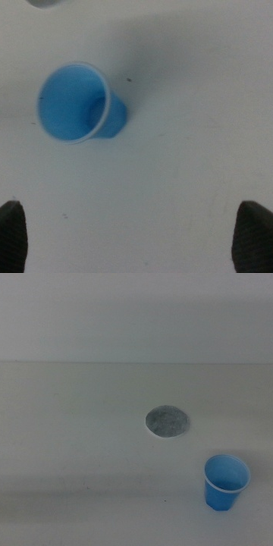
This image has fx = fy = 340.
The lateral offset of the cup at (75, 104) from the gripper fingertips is 4 cm left.
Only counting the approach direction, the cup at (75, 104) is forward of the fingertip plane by 24 cm.
